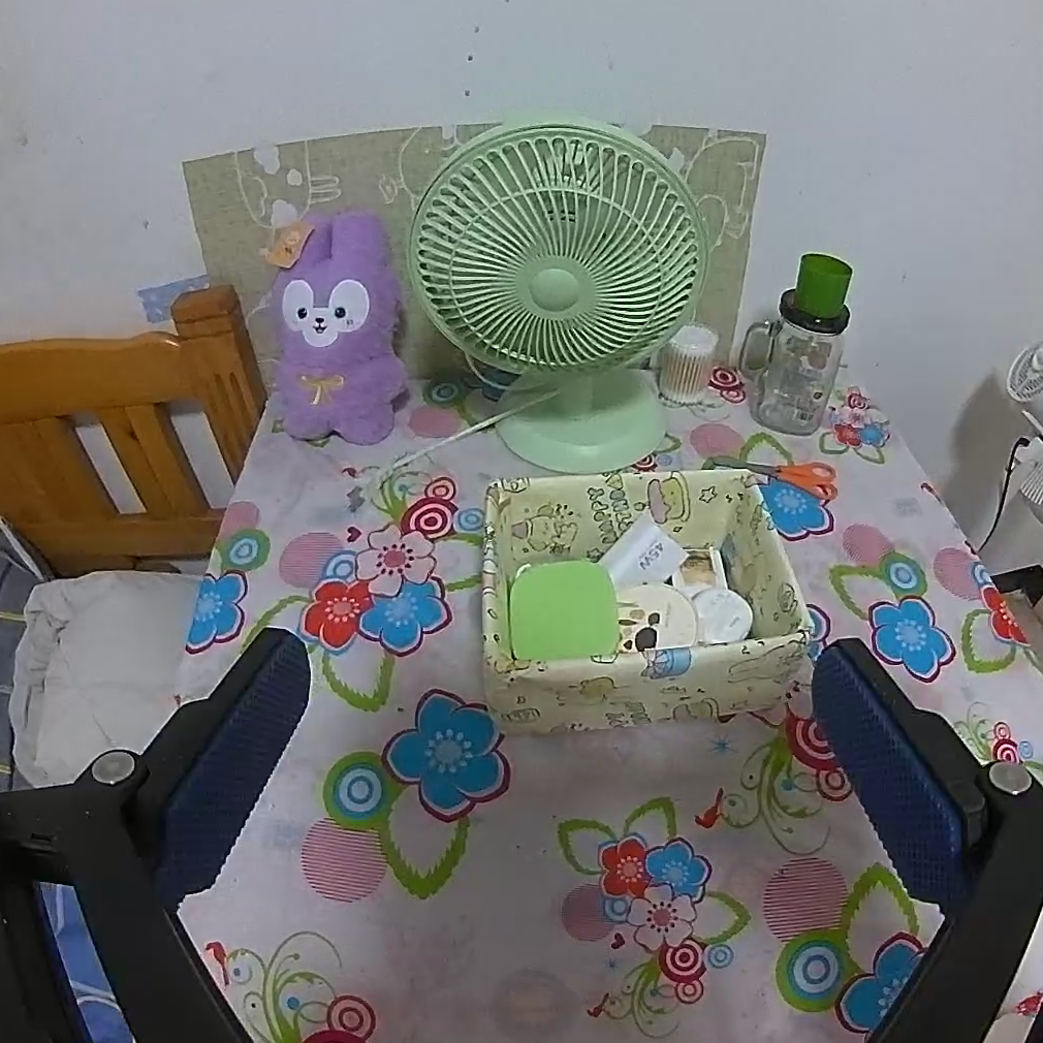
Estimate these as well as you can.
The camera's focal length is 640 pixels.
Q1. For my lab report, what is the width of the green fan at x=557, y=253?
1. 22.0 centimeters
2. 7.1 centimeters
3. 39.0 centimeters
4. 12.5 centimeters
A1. 1

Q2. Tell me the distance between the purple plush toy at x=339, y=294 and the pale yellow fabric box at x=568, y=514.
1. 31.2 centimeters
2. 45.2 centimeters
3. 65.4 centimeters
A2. 1

